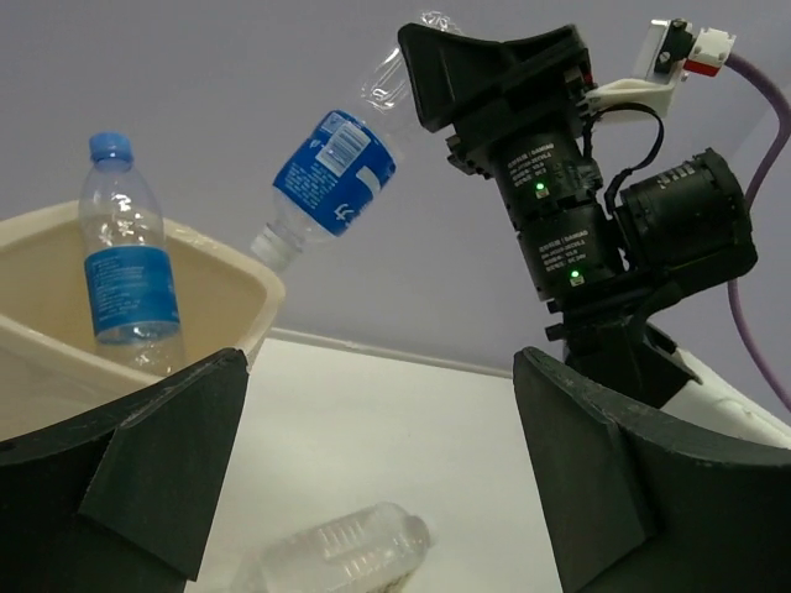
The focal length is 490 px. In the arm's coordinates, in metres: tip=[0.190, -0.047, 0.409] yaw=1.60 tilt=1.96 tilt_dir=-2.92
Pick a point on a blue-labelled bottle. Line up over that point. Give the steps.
Blue-labelled bottle: pixel (350, 157)
Going straight down, the gripper lands: below the picture
Gap right in the picture ≈ -0.035 m
Gap up in the picture ≈ 0.202 m
Picture right, in the arm's axes = (cos(yaw), sin(yaw)) = (cos(1.60), sin(1.60)) = (-0.029, 1.000)
Picture up, in the arm's axes = (-sin(yaw), cos(yaw)) = (-1.000, -0.029)
Move = gap right · picture right + gap up · picture up = -0.035 · (-0.029, 1.000) + 0.202 · (-1.000, -0.029) = (-0.201, -0.041) m
Goal = tip + move = (0.190, -0.047) + (-0.201, -0.041) = (-0.011, -0.088) m
Distance to move = √((-0.201)² + (-0.041)²) = 0.205 m
Lined up before moving (within 0.02 m)? 0.205 ≥ 0.02, so no
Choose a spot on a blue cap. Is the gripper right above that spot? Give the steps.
Blue cap: pixel (108, 145)
Going straight down, the gripper lands: below the picture
Gap right in the picture ≈ -0.228 m
Gap up in the picture ≈ 0.294 m
Picture right, in the arm's axes = (cos(yaw), sin(yaw)) = (cos(1.60), sin(1.60)) = (-0.029, 1.000)
Picture up, in the arm's axes = (-sin(yaw), cos(yaw)) = (-1.000, -0.029)
Move = gap right · picture right + gap up · picture up = -0.228 · (-0.029, 1.000) + 0.294 · (-1.000, -0.029) = (-0.287, -0.237) m
Goal = tip + move = (0.190, -0.047) + (-0.287, -0.237) = (-0.097, -0.284) m
Distance to move = √((-0.287)² + (-0.237)²) = 0.372 m
Lined up (within 0.02 m)? 0.372 ≥ 0.02, so no
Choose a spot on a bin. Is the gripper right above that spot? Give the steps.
Bin: pixel (56, 379)
Going straight down, the gripper lands: below the picture
Gap right in the picture ≈ -0.150 m
Gap up in the picture ≈ 0.116 m
Picture right, in the arm's axes = (cos(yaw), sin(yaw)) = (cos(1.60), sin(1.60)) = (-0.029, 1.000)
Picture up, in the arm's axes = (-sin(yaw), cos(yaw)) = (-1.000, -0.029)
Move = gap right · picture right + gap up · picture up = -0.150 · (-0.029, 1.000) + 0.116 · (-1.000, -0.029) = (-0.112, -0.153) m
Goal = tip + move = (0.190, -0.047) + (-0.112, -0.153) = (0.078, -0.200) m
Distance to move = √((-0.112)² + (-0.153)²) = 0.190 m
Lined up (within 0.02 m)? 0.190 ≥ 0.02, so no
